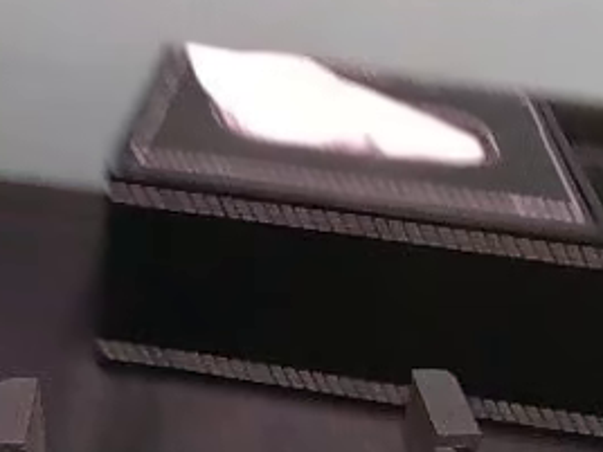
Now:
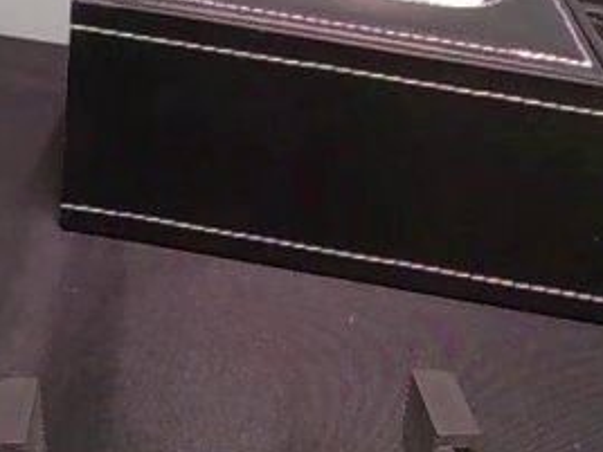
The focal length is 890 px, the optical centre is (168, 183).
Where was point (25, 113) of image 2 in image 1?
[67, 258]
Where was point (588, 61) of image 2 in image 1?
[576, 207]
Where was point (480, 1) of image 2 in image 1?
[477, 151]
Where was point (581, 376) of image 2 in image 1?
out of view
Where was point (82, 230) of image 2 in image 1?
[120, 371]
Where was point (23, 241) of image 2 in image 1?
[66, 383]
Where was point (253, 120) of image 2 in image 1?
[270, 270]
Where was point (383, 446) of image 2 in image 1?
out of view
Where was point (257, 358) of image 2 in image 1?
out of view
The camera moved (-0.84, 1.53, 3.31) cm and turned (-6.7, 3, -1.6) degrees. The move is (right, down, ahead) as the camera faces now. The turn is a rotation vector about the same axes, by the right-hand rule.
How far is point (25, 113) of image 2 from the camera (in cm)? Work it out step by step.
Same point in image 1: (67, 258)
Lens distortion: small
With the camera's turn undone = (67, 258) rotated by (6.7, -3, 1.6) degrees = (19, 150)
Disparity in y = 150 - 113 = 37 px
Pixels from centre = 150 - 183 = -33 px
Depth = (focal length * move down - pixels from centre * move ahead) / disparity = (890 * 1.53 - (-33) * 3.31) / 37 = (1361.7 - (-109.23)) / 37 = 1470.93 / 37 = 39.8 cm
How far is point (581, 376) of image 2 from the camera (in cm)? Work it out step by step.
Same point in image 1: out of view, so can't triangulate
Depth by eye: about 30.2 cm
